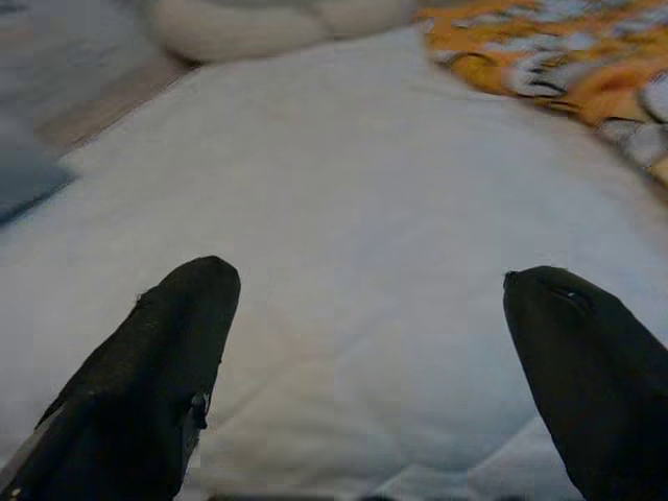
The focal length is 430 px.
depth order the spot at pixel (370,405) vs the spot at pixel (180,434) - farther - the spot at pixel (370,405)
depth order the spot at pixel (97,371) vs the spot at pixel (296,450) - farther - the spot at pixel (296,450)
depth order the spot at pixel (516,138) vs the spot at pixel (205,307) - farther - the spot at pixel (516,138)
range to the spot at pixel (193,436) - 0.08 m
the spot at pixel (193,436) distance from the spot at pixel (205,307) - 0.02 m
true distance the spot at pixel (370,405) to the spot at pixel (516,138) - 0.41 m
